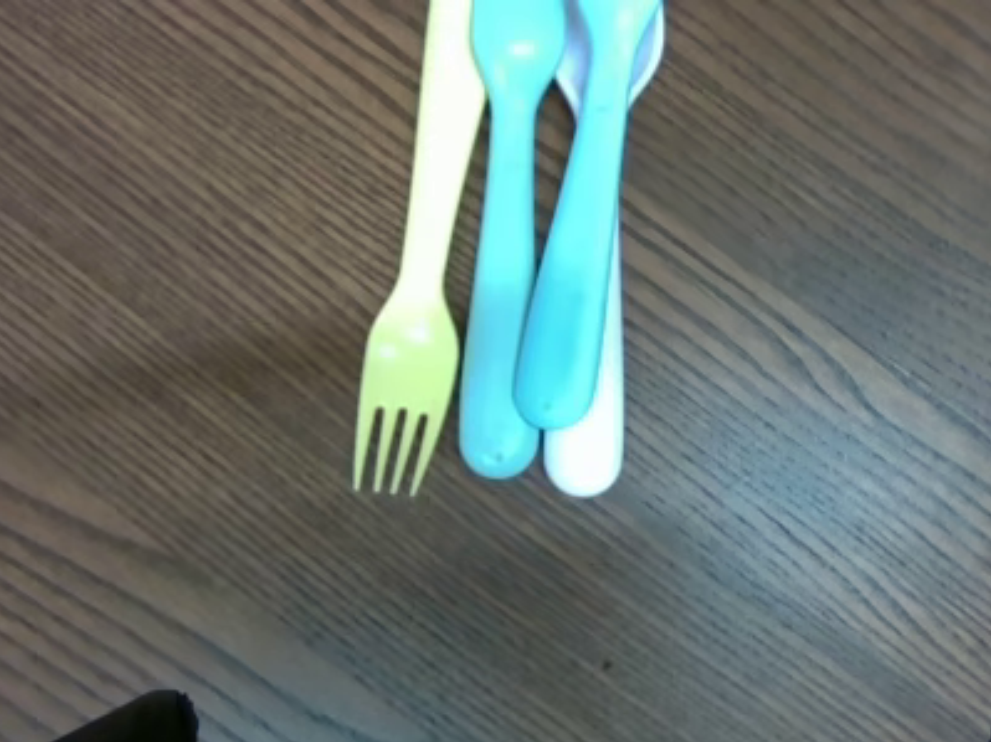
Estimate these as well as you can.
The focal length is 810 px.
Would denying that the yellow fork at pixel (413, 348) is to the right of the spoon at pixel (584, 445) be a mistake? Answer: No
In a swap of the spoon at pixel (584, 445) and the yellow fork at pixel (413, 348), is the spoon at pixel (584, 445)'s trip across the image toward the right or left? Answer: Left
